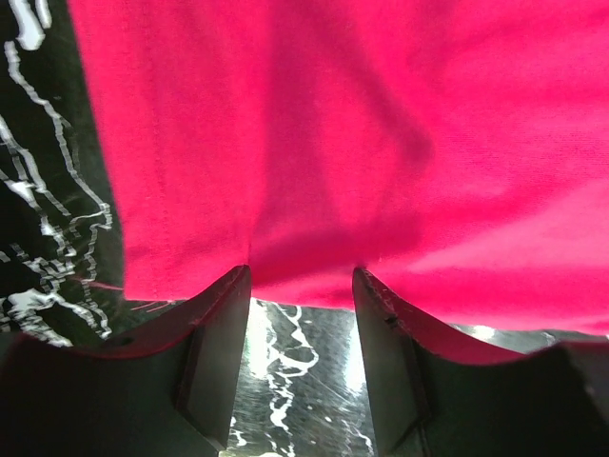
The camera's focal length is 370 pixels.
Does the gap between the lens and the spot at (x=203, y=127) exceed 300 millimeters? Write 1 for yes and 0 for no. 0
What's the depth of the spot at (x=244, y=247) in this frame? 157 millimeters
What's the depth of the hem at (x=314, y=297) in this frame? 163 millimeters
